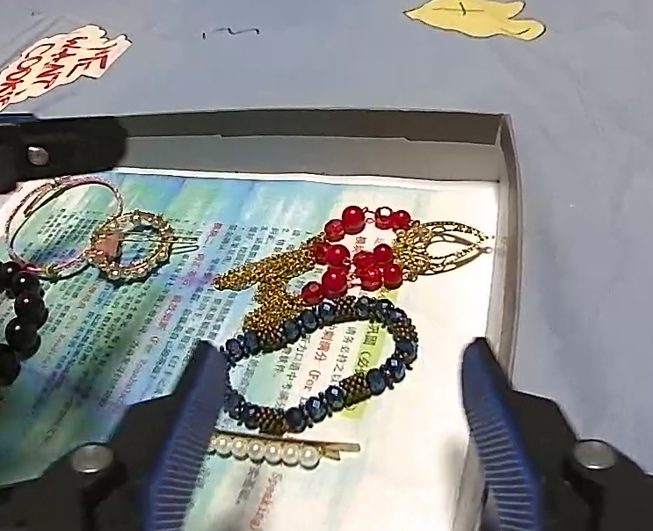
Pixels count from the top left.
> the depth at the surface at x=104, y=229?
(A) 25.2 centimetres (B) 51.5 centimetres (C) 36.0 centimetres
A
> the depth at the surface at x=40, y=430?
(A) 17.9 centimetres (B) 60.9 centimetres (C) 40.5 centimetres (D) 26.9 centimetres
A
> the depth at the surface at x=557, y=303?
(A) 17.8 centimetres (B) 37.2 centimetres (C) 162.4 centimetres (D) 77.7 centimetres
A
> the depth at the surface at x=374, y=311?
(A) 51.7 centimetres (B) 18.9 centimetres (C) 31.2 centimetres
B
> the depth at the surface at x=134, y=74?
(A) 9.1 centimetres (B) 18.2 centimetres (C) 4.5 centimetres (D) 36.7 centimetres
D
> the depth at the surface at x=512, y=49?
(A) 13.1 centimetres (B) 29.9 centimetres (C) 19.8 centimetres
B
